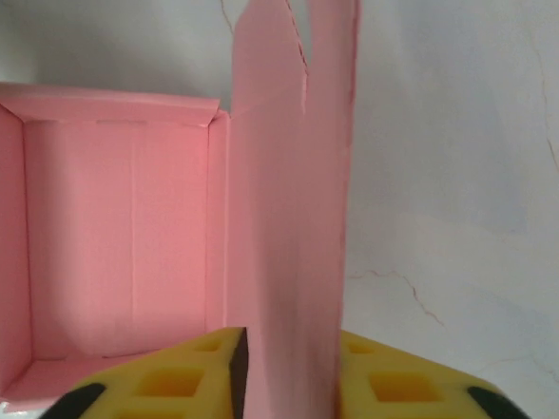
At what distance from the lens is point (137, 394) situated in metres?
0.06

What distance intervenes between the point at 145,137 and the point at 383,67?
0.16m

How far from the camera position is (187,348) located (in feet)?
0.25

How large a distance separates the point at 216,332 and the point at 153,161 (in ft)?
0.52

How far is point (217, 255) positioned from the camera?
22.1cm

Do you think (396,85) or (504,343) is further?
(504,343)

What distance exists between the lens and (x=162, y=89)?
0.708 ft

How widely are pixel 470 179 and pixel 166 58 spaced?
9.31 inches

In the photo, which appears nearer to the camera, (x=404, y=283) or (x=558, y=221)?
(x=404, y=283)

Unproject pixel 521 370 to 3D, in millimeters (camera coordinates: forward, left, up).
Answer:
(341, -223, -148)

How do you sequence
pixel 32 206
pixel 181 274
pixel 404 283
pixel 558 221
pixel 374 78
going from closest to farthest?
1. pixel 32 206
2. pixel 181 274
3. pixel 374 78
4. pixel 404 283
5. pixel 558 221

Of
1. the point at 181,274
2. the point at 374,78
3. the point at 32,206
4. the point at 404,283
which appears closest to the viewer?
the point at 32,206

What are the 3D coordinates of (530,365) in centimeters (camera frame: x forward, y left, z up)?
(34.4, -23.3, -14.5)

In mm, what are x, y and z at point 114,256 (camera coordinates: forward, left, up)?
(221, 98, -28)

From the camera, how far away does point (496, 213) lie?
1.001 ft

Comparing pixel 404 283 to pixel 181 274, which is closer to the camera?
pixel 181 274

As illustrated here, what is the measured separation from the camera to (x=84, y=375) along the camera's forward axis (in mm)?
210

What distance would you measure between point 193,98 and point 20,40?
3.65 inches

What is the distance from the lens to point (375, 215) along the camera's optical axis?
271mm

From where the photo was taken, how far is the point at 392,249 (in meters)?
0.28

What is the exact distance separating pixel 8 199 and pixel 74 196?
0.03 meters

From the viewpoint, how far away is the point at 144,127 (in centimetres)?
21.6

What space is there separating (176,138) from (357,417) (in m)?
0.20
